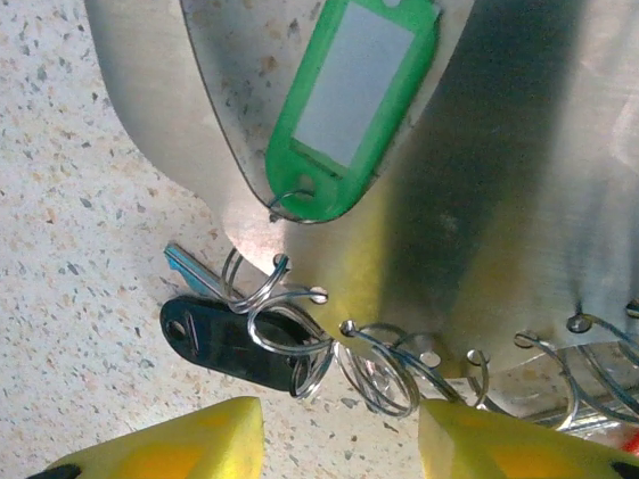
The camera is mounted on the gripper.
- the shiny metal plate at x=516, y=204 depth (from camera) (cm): 7.8
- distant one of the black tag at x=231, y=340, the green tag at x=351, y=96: black tag
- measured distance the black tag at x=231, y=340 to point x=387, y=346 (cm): 4.3
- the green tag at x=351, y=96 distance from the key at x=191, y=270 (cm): 6.4
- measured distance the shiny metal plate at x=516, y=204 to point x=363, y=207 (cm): 2.9
